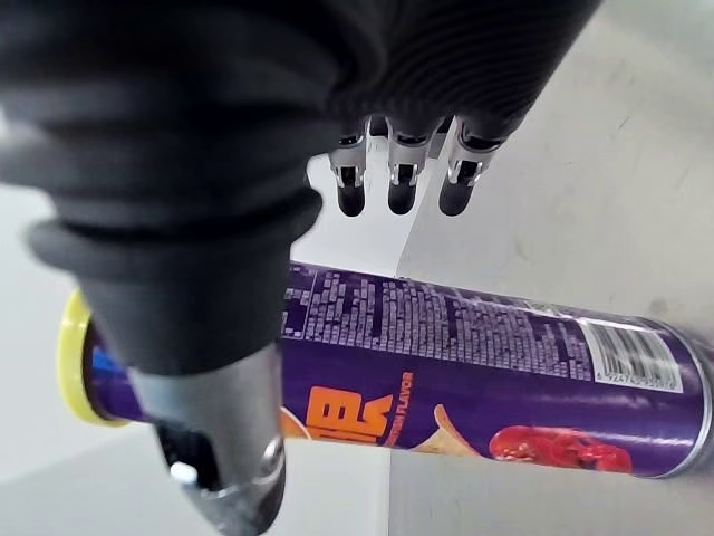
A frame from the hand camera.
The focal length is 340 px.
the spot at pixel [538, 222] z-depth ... 0.281 meters.
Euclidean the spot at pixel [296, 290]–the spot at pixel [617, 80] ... 0.250 meters.
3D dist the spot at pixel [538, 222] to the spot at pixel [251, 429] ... 0.285 meters.
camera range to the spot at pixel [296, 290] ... 0.115 meters.
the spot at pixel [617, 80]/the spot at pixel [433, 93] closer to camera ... The spot at pixel [433, 93].
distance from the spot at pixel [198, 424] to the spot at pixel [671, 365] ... 0.162 meters.
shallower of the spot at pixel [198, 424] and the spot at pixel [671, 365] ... The spot at pixel [198, 424].
